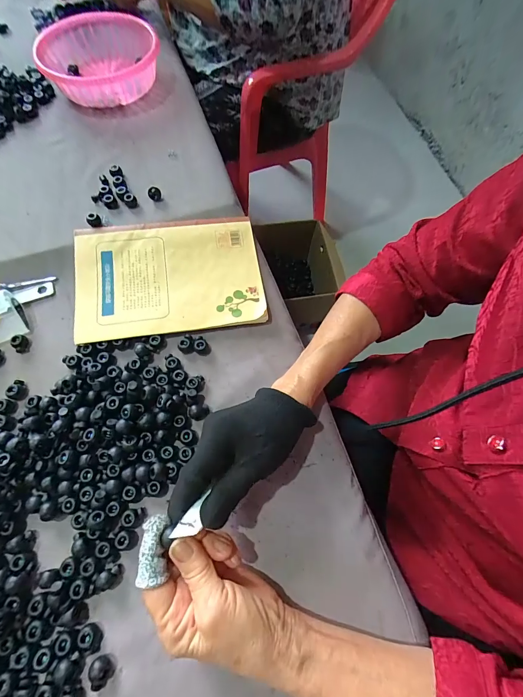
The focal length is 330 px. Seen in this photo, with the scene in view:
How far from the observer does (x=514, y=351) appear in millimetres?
222

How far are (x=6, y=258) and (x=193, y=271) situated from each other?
225 millimetres

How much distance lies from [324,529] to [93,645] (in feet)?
0.66

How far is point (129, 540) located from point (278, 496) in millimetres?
133

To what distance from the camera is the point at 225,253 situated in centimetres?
38.9

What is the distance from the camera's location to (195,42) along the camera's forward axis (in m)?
0.67

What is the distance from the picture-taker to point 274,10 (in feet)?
1.56

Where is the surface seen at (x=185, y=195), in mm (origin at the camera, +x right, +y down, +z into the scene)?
(-97, -197, 418)

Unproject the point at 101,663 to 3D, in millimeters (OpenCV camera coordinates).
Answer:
(-120, 237, 244)

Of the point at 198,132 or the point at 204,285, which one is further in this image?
the point at 198,132

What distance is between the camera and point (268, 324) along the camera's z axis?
1.197ft

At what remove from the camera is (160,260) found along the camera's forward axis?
0.38 m

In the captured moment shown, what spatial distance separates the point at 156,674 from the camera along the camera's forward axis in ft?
0.82

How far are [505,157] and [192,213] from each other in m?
1.13

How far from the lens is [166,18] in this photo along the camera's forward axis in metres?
0.66

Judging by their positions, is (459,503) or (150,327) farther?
(150,327)

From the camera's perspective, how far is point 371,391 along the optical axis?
0.43 m

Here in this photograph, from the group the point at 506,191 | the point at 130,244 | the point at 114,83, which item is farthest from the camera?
the point at 114,83

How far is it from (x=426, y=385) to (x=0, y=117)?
0.67 metres

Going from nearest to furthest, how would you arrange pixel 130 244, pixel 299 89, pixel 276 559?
pixel 276 559
pixel 130 244
pixel 299 89

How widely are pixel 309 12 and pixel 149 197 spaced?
18.80 inches

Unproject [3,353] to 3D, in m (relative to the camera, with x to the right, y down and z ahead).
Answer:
(-0.277, 0.006, 0.349)
